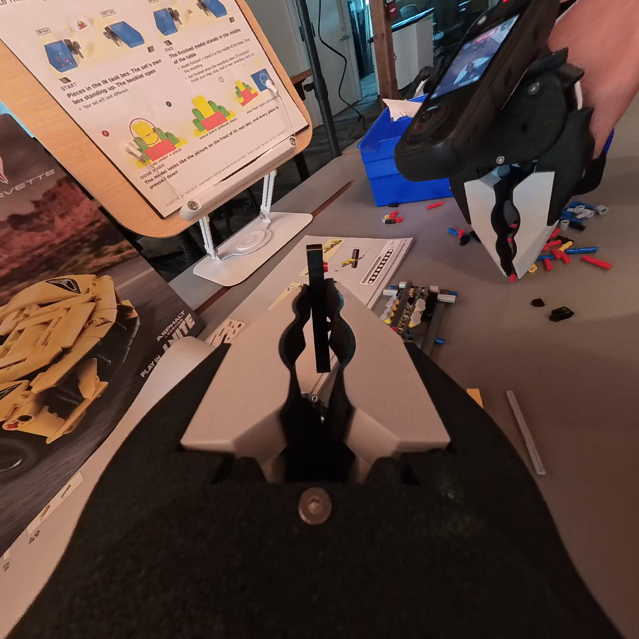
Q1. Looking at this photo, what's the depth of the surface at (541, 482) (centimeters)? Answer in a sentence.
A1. The estimated depth of the surface at (541, 482) from the camera is 16.2 centimeters.

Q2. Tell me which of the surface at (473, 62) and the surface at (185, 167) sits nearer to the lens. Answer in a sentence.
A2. Between the surface at (473, 62) and the surface at (185, 167), the one more in the foreground is the surface at (473, 62).

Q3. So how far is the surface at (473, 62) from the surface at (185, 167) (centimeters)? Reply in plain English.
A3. Straight-line distance, the surface at (473, 62) to the surface at (185, 167): 33.0 centimeters.

